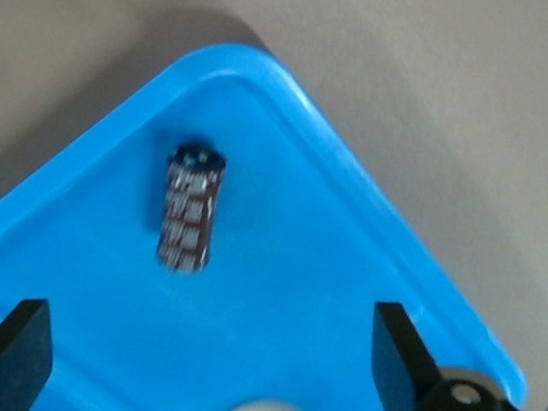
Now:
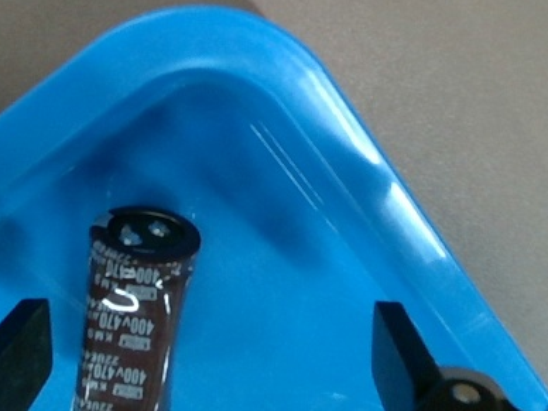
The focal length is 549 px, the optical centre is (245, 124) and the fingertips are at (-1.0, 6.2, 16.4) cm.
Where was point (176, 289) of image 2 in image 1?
[214, 189]
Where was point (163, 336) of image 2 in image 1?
[207, 214]
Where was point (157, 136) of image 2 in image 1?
[200, 106]
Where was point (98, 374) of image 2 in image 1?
[173, 233]
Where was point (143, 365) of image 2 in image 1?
[197, 228]
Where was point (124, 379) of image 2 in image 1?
[187, 236]
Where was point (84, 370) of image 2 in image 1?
[165, 232]
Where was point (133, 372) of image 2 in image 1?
[192, 232]
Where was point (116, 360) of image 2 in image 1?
[183, 226]
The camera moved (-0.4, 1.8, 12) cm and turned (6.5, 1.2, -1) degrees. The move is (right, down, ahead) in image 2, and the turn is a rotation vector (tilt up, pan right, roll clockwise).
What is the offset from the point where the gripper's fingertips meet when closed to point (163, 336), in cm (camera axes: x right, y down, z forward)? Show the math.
Match in image 1: (207, 214)
Lens distortion: small
With the camera's turn undone = (207, 214) rotated by (-6.5, -1.2, 1) degrees = (192, 279)
Disparity in y = 279 - 336 = -57 px
Pixels from centre = 279 - 124 = 155 px
Depth = (focal length * move down - pixels from centre * move ahead) / disparity = (549 * 1.8 - 155 * 12) / (-57) = (988.2 - 1860) / (-57) = -871.8 / (-57) = 15.3 cm
Right of the camera = (x - centre x) * depth / focal length = (163 - 245) * 15.3 / 549 = -2.3 cm
Down from the camera = (y - centre y) * depth / focal length = (336 - 124) * 15.3 / 549 = 5.9 cm
Offset = (right, down, depth) - fingertips = (-2.3, 5.9, 15.3) - (-1.0, 6.2, 16.4) = (-1.3, -0.3, -1.1) cm
If I closed now, would that point be between the fingertips? yes
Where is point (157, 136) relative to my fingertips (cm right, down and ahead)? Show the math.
Match in image 1: (200, 106)
Lens distortion: small
With the camera's turn undone = (200, 106) rotated by (-6.5, -1.2, 1) degrees = (188, 168)
Disparity in y = 168 - 136 = 32 px
Pixels from centre = 168 - 124 = 44 px
Depth = (focal length * move down - pixels from centre * move ahead) / disparity = (549 * 1.8 - 44 * 12) / 32 = (988.2 - 528) / 32 = 460.2 / 32 = 14.4 cm
Right of the camera = (x - centre x) * depth / focal length = (157 - 245) * 14.4 / 549 = -2.3 cm
Down from the camera = (y - centre y) * depth / focal length = (136 - 124) * 14.4 / 549 = 0.3 cm
Offset = (right, down, depth) - fingertips = (-2.3, 0.3, 14.4) - (-1.0, 6.2, 16.4) = (-1.3, -5.9, -2.0) cm
If I closed now, would that point be between the fingertips? no
